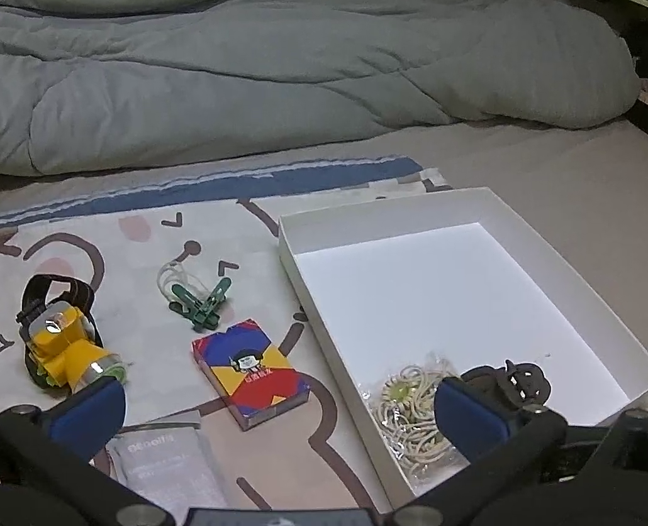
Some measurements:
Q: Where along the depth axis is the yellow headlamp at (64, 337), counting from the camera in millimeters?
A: It's about 313 mm away.
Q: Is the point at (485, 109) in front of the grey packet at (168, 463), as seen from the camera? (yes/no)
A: No
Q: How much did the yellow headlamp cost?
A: I can't tell the headlamp's price from the photo.
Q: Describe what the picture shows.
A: A gripper's open jaws are in front of a patterned cloth on a bed, with a yellow headlamp, a green clip, a small colourful box, a grey packet and a shallow white tray holding a bagged pale cord and a dark object.
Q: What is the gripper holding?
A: Nothing that can be seen
